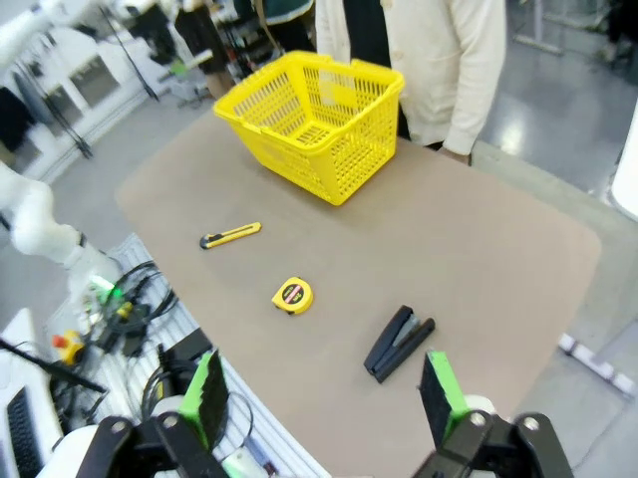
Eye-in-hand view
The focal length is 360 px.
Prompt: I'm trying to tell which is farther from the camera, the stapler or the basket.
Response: the basket

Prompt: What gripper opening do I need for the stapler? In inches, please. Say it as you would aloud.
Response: two inches

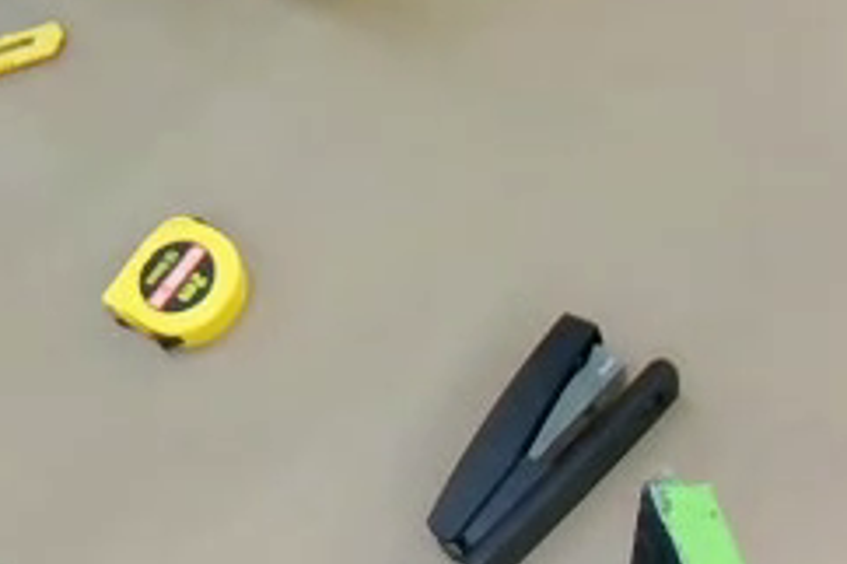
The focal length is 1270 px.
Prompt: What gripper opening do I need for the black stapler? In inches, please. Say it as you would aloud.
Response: two inches

